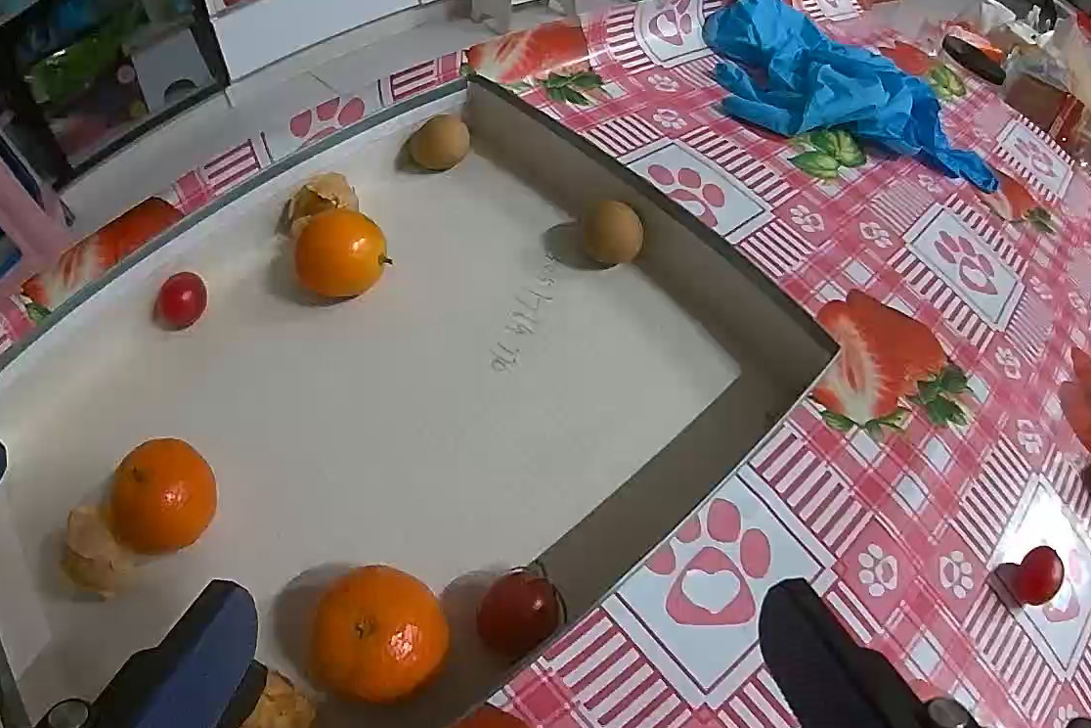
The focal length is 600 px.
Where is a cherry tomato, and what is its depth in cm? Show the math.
Location: (518, 614)
Endpoints: (491, 586), (544, 639)
Apparent size = √((544 - 491)² + (639 - 586)²) = 75 px
Real size ≈ 2.1 cm
Depth = focal length · real size / apparent size = 600 · 2.1 / 75 = 16.8 cm
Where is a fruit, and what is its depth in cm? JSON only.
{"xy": [382, 636], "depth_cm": 14.1}
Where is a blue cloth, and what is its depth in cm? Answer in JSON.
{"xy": [795, 79], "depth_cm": 30.0}
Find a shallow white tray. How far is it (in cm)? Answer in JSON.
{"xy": [512, 402], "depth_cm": 20.9}
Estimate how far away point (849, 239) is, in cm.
25.7
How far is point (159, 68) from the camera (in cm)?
105.3
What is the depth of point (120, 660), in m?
0.16
